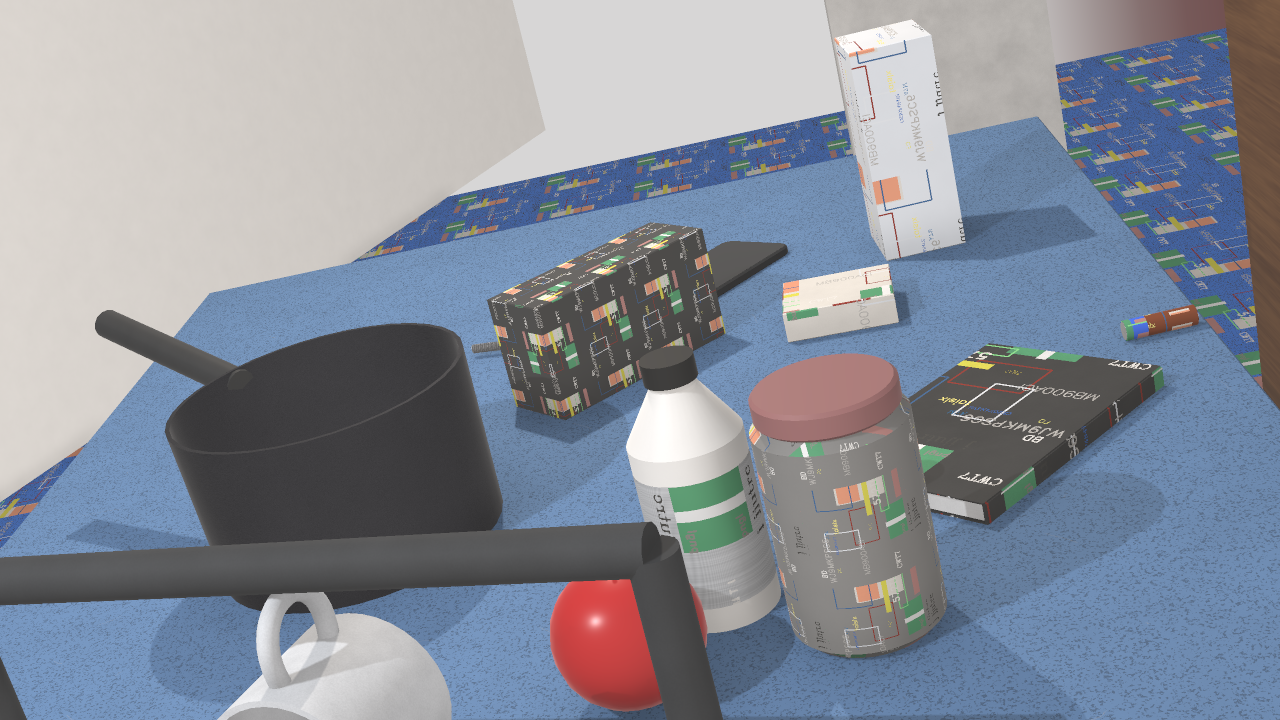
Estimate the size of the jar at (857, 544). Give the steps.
Physical span ≈ 15.5 cm
Opposite edges: (816, 357), (881, 654)
Span in the image = sqrt((881 - 816)^2 + (654 - 357)^2) = 304 px
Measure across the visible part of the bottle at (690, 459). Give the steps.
Physical span ≈ 15.9 cm
Opposite edges: (662, 348), (733, 629)
Span in the image = sqrt((733 - 662)^2 + (629 - 348)^2) = 290 px
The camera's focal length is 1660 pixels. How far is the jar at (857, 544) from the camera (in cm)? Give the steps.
Distance = focal length * physical span / span in the image = 1660 * 15.5 / 304 = 84.6 cm
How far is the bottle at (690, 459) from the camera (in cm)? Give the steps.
Distance = focal length * physical span / span in the image = 1660 * 15.9 / 290 = 91.0 cm
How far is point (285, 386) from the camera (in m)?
1.183
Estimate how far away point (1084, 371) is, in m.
1.081
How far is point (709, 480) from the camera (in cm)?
87.9
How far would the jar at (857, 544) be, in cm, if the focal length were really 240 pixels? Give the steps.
Distance = focal length * physical span / span in the image = 240 * 15.5 / 304 = 12.2 cm
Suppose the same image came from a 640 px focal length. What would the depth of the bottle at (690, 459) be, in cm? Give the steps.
Distance = focal length * physical span / span in the image = 640 * 15.9 / 290 = 35.1 cm
